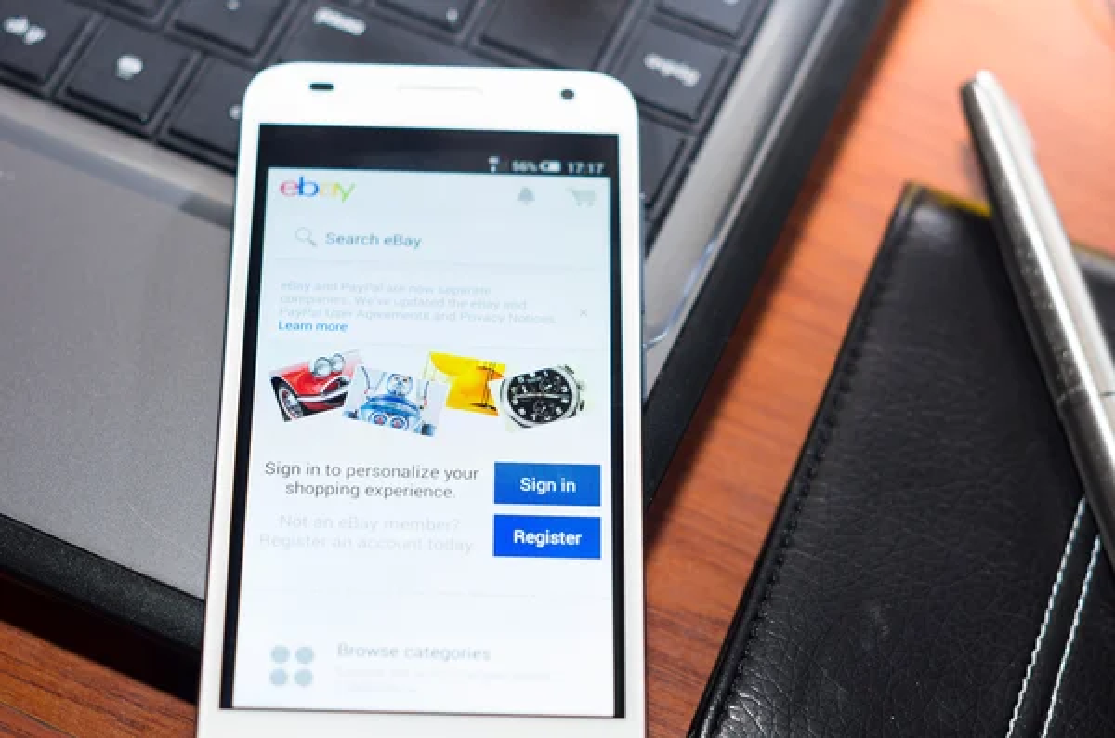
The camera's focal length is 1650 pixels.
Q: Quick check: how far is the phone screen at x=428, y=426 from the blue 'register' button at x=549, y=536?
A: Roughly 29 millimeters.
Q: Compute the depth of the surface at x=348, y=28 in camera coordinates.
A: 318 millimeters from the camera.
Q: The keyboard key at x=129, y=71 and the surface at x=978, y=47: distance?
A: 178 millimeters or so.
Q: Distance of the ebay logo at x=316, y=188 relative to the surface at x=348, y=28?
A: That's roughly 35 millimeters.
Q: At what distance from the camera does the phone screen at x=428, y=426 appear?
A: Around 293 millimeters.
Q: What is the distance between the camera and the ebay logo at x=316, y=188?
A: Approximately 305 millimeters.
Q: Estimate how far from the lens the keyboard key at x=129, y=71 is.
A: It's about 308 millimeters away.
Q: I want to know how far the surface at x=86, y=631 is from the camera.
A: 289 millimeters or so.
